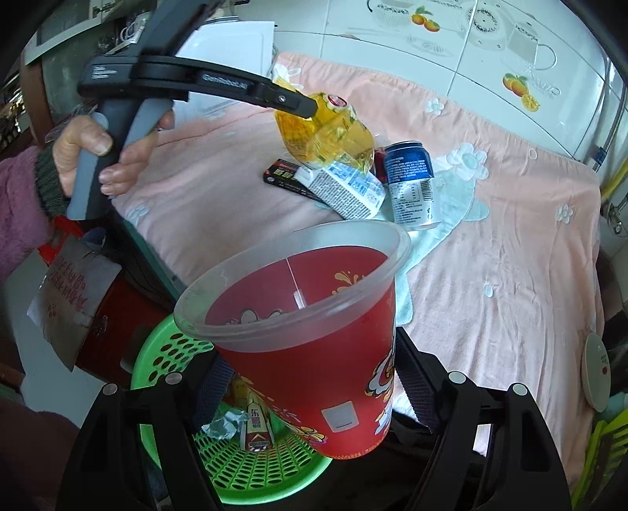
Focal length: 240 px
Operator: What distance separates the surface at x=338, y=138 from the camera?
Robot: around 17.6 cm
Operator: Give an estimate of the distance between the surface at x=475, y=96 and the surface at x=389, y=113.
Robot: around 20.7 cm
Operator: Tell which is farther away: the surface at x=389, y=113 or the surface at x=500, y=328.
Robot: the surface at x=389, y=113
